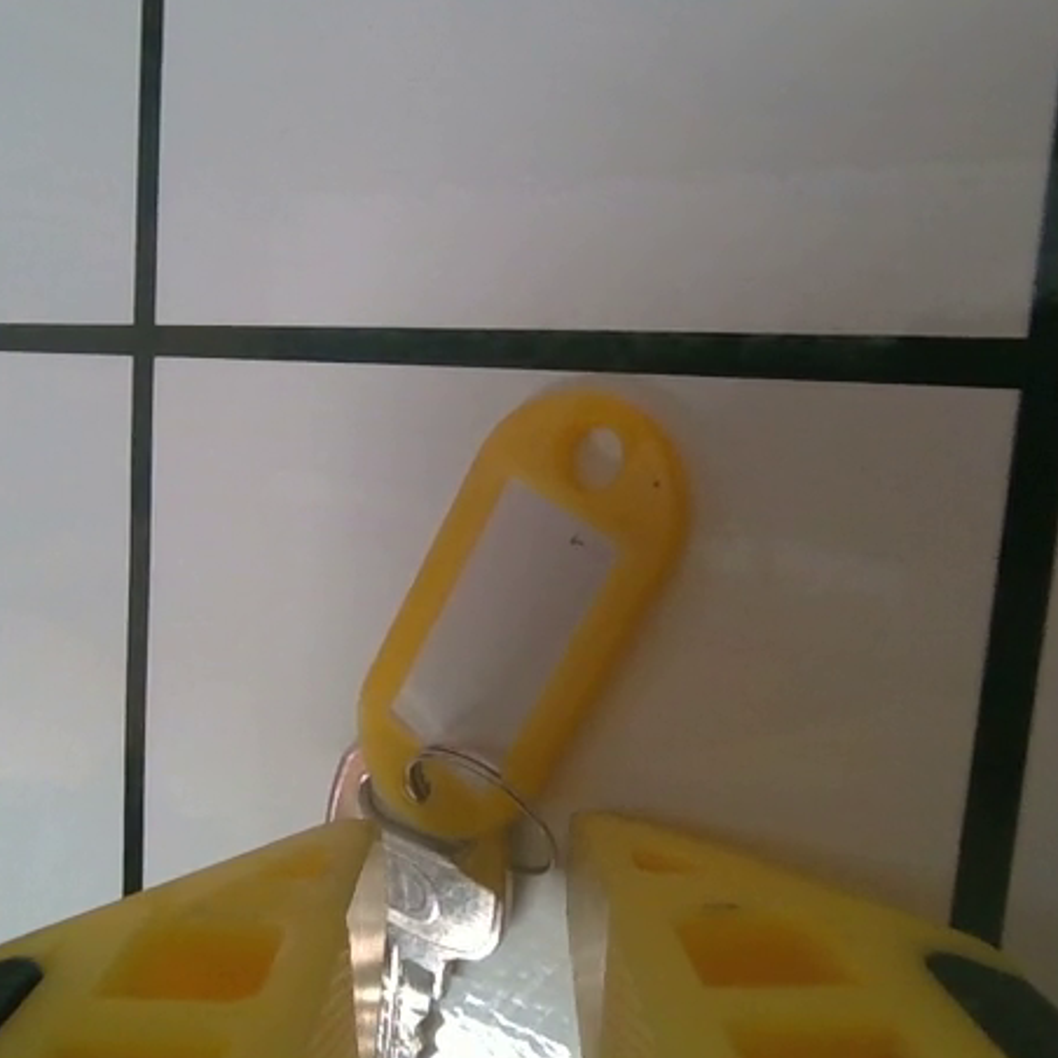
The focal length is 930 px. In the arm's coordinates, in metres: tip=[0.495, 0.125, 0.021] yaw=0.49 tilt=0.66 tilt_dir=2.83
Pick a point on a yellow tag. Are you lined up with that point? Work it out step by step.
Yellow tag: at (527, 584)
Where the gripper would land if lowered straight down: (493, 851)
Error right in the picture ≈ 0.004 m
Error up in the picture ≈ 0.027 m
Picture right, in the arm's axes = (cos(yaw), sin(yaw)) = (cos(0.49), sin(0.49)) = (0.882, 0.471)
Picture up, in the arm's axes = (-sin(yaw), cos(yaw)) = (-0.471, 0.882)
Move = error right · picture right + error up · picture up = 0.004 · (0.882, 0.471) + 0.027 · (-0.471, 0.882) = (-0.009, 0.026) m
Goal = tip + move = (0.495, 0.125) + (-0.009, 0.026) = (0.486, 0.151) m
Length of the move = √((-0.009)² + 0.026²) = 0.028 m
Lined up (within 0.02 m)? 0.028 ≥ 0.02, so no
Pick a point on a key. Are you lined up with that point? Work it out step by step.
Key: at (420, 925)
Where the gripper would land if lowered straight down: (493, 851)
Error right in the picture ≈ -0.010 m
Error up in the picture ≈ -0.010 m
Picture right, in the arm's axes = (cos(yaw), sin(yaw)) = (cos(0.49), sin(0.49)) = (0.882, 0.471)
Picture up, in the arm's axes = (-sin(yaw), cos(yaw)) = (-0.471, 0.882)
Move = error right · picture right + error up · picture up = -0.010 · (0.882, 0.471) + (-0.010) · (-0.471, 0.882) = (-0.004, -0.014) m
Goal = tip + move = (0.495, 0.125) + (-0.004, -0.014) = (0.491, 0.111) m
Length of the move = √((-0.004)² + (-0.014)²) = 0.015 m
Lined up (within 0.02 m)? 0.015 < 0.02, so yes
